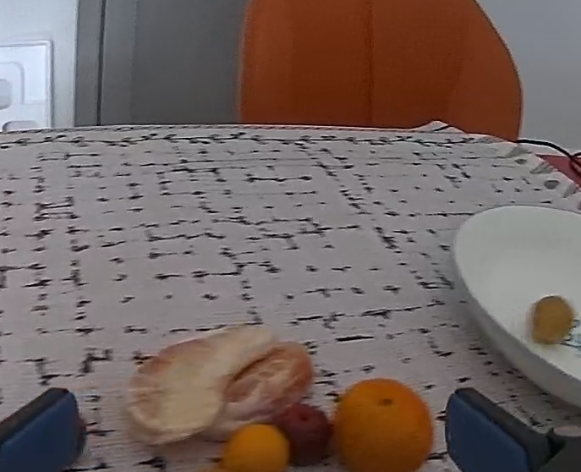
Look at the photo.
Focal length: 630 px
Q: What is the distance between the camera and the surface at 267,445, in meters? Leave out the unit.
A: 0.229
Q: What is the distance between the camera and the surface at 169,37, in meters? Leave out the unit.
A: 1.676
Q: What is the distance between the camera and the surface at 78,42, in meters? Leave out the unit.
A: 1.588
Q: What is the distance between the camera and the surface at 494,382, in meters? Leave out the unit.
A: 0.307
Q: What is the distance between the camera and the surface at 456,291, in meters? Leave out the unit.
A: 0.377
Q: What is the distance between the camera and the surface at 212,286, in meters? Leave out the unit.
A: 0.340
